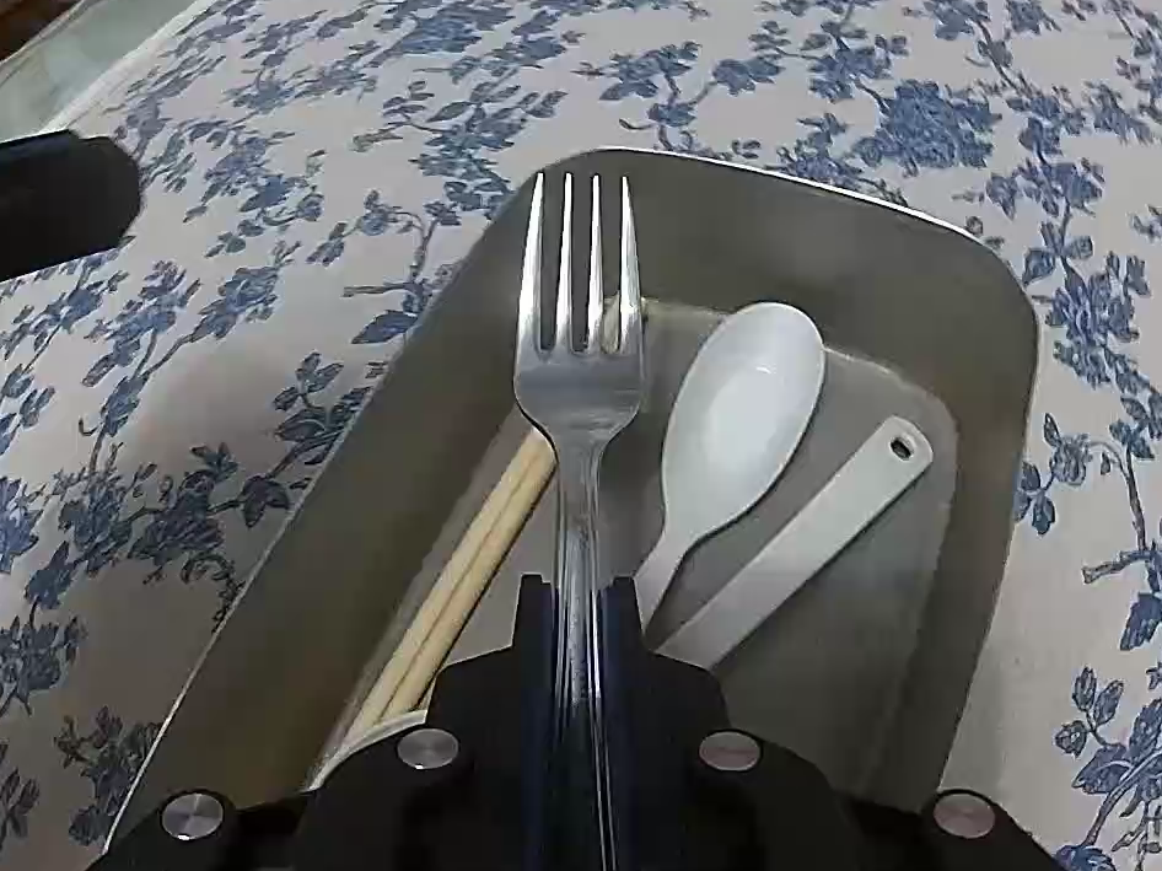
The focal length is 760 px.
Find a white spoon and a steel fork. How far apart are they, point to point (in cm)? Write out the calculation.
White spoon: at (747, 399), depth ≈ 18.0 cm
Steel fork: at (576, 388), depth ≈ 15.2 cm
Difference across the image ≈ 4.1 cm
Depth difference = 18.0 − 15.2 = 2.8 cm
Straight-line distance = √(difference across the image² + depth difference²) = √(4.1² + 2.8²) = 5.0 cm
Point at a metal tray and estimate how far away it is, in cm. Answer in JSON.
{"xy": [862, 671], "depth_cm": 15.3}
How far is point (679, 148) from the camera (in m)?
0.259
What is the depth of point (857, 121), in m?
0.258
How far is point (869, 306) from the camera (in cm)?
17.9
